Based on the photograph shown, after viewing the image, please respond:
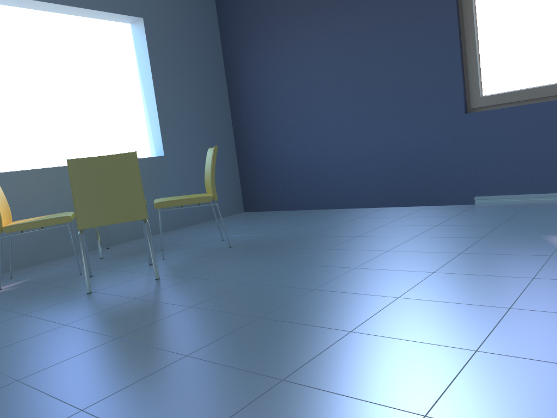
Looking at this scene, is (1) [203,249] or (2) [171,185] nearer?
(1) [203,249]

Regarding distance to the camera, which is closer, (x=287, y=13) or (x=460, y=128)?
(x=460, y=128)

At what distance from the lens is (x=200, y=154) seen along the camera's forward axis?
4.91m

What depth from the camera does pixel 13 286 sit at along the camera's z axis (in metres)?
2.95

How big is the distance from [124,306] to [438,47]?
3.04 m

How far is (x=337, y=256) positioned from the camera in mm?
2630

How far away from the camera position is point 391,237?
9.64 ft

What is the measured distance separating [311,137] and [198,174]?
1.20 m

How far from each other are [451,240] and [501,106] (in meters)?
1.54

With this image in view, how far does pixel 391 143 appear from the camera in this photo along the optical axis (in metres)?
4.16

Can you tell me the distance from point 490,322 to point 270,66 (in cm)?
386

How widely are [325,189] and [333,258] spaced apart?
2123 mm

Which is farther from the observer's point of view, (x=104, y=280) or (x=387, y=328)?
(x=104, y=280)

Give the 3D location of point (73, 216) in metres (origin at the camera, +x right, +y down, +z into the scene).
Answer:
(-1.34, 0.05, 3.14)

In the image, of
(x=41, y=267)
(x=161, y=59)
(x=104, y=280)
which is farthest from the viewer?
(x=161, y=59)

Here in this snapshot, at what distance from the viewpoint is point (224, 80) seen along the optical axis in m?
5.20

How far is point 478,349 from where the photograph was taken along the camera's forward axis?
1.30m

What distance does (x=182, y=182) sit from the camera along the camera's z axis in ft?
15.5

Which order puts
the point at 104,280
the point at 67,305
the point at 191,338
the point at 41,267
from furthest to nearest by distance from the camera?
the point at 41,267
the point at 104,280
the point at 67,305
the point at 191,338

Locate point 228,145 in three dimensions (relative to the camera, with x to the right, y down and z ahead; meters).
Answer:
(-0.54, -0.69, 5.23)

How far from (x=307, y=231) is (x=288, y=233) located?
0.47ft

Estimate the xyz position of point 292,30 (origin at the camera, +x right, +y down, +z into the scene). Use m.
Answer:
(0.13, -1.70, 4.59)

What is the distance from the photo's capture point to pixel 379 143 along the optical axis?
166 inches
